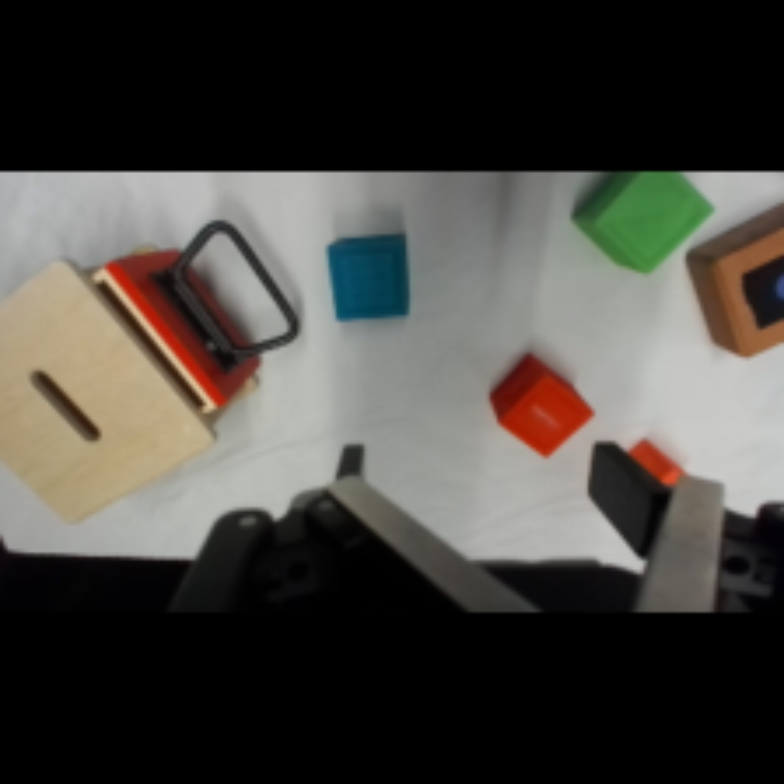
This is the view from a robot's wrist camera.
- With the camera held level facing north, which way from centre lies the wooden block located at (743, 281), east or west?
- East
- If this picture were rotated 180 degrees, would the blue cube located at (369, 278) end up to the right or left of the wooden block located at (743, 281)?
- Right
